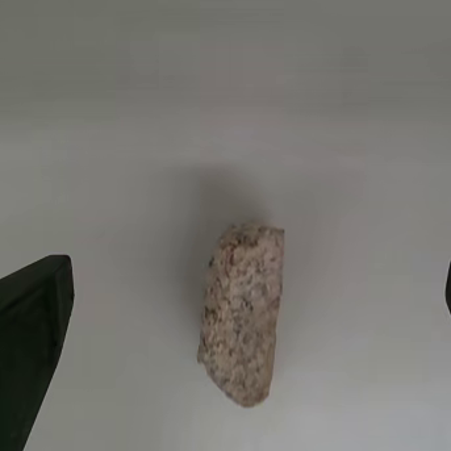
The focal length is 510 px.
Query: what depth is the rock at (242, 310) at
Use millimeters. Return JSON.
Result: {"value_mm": 167}
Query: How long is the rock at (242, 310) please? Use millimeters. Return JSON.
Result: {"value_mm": 60}
